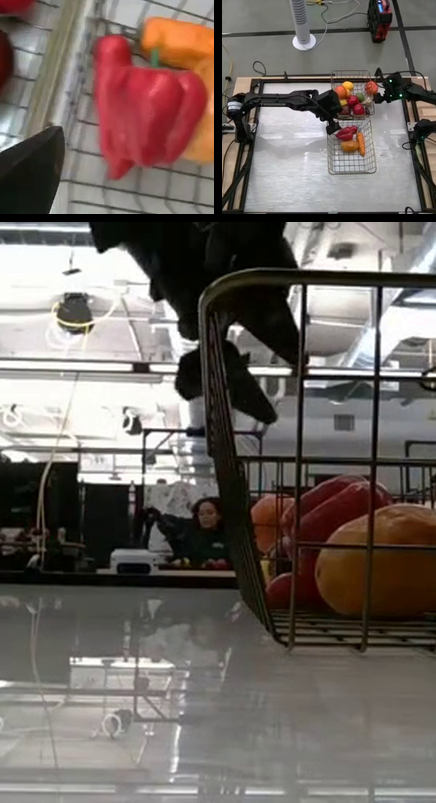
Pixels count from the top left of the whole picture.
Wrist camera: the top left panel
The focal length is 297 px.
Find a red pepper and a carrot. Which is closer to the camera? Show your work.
Red pepper: at (138, 109), depth ≈ 20.6 cm
Carrot: at (197, 41), depth ≈ 27.0 cm
Comparison: 20.6 < 27.0
Closer: red pepper
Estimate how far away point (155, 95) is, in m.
0.199
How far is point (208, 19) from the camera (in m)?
0.316
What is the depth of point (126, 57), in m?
0.241
